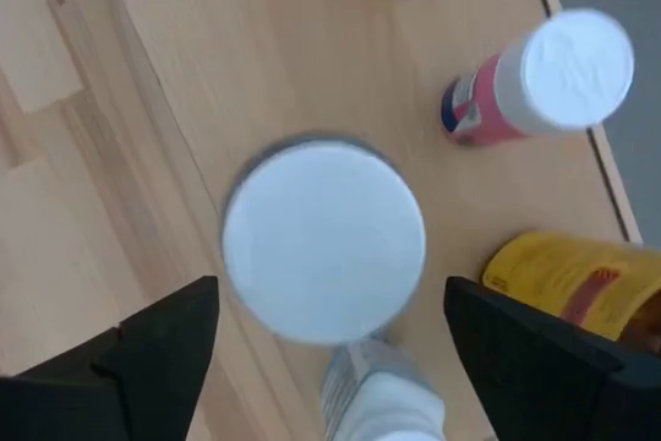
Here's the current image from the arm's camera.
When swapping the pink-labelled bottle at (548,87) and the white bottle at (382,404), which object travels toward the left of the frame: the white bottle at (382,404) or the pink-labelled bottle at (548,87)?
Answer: the pink-labelled bottle
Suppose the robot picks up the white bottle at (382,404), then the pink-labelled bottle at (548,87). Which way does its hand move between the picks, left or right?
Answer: right
